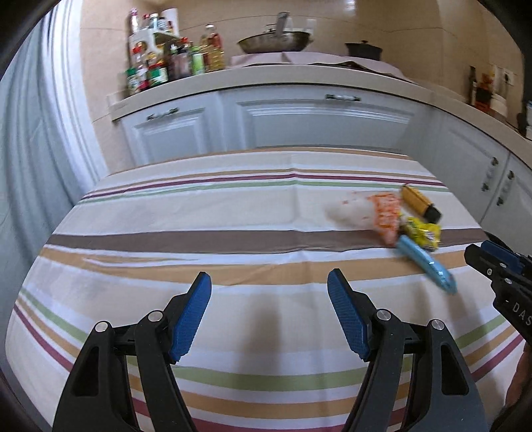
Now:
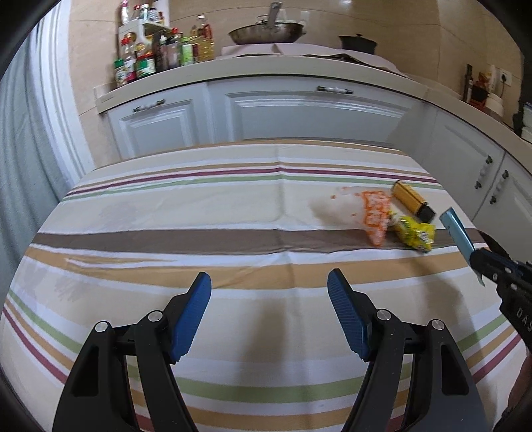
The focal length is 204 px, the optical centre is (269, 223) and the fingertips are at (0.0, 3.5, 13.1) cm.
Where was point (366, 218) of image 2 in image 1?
[377, 219]
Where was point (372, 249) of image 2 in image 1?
[382, 247]
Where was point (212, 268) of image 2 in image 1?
[231, 266]
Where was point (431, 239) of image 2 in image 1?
[437, 238]
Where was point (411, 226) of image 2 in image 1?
[418, 226]
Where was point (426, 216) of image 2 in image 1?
[432, 217]
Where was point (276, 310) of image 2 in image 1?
[290, 306]
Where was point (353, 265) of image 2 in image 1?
[363, 263]
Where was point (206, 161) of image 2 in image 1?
[221, 168]
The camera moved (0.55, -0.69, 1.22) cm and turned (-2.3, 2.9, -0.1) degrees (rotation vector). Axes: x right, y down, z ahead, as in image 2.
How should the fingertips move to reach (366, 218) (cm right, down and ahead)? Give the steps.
In image 1: (377, 219)
Lens distortion: too large to triangulate
Depth by eye: about 17.9 cm
Right of the camera: about 9.3 cm
Down from the camera: about -0.5 cm
From the fingertips = (right, down, depth) - fingertips = (9.3, -0.5, 17.9) - (0.0, 3.5, 13.1) = (9.3, -4.0, 4.8) cm
Would the fingertips close on that exact spot? no
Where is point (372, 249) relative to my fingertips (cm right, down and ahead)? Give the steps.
In image 1: (382, 247)
Lens distortion: too large to triangulate
Depth by eye: about 17.7 cm
Right of the camera: about 9.9 cm
Down from the camera: about 2.5 cm
From the fingertips = (right, down, depth) - fingertips = (9.9, 2.5, 17.7) - (0.0, 3.5, 13.1) = (9.9, -1.0, 4.6) cm
Would the fingertips close on that exact spot? no
